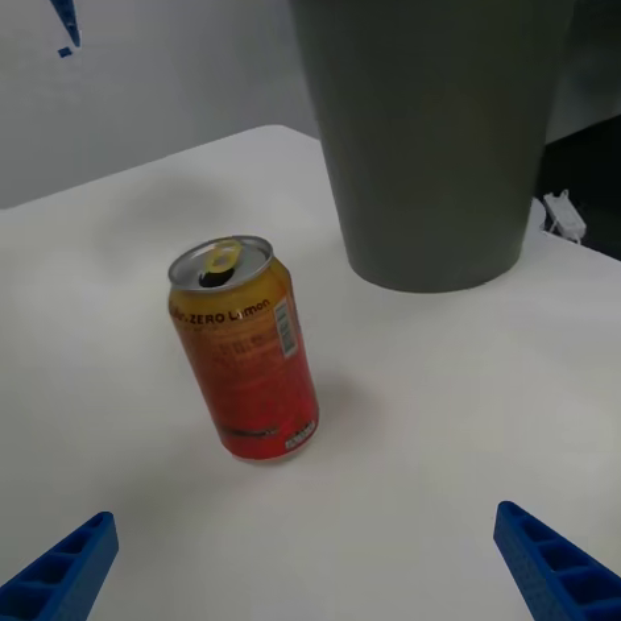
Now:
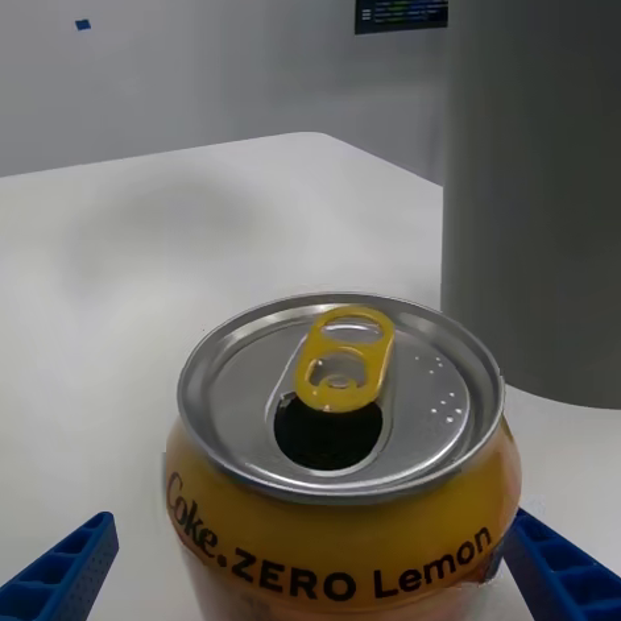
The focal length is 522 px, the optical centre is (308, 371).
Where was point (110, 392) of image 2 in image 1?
[140, 327]
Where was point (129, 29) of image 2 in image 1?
[106, 50]
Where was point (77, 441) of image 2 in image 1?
[126, 354]
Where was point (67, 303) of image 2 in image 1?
[103, 282]
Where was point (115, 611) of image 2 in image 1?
[160, 420]
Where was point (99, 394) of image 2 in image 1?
[134, 330]
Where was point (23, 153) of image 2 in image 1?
[31, 175]
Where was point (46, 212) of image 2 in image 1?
[72, 223]
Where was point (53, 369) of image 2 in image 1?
[103, 321]
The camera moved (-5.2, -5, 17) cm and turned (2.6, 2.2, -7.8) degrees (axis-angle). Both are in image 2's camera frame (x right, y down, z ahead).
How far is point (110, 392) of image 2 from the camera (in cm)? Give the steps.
In image 1: (140, 327)
Lens distortion: small
Without the rotation = (140, 327) rotated by (-2.6, -2.2, 7.8) degrees = (124, 326)
Disparity in y = 326 - 392 = -66 px
Pixels from centre = 326 - 371 = -45 px
Depth = (focal length * move down - pixels from centre * move ahead) / disparity = (522 * (-5) - (-45) * 17) / (-66) = (-2610 - (-765)) / (-66) = -1845 / (-66) = 28.0 cm
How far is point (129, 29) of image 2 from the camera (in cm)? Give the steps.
In image 1: (106, 50)
Lens distortion: too large to triangulate
Depth ~ 119.3 cm
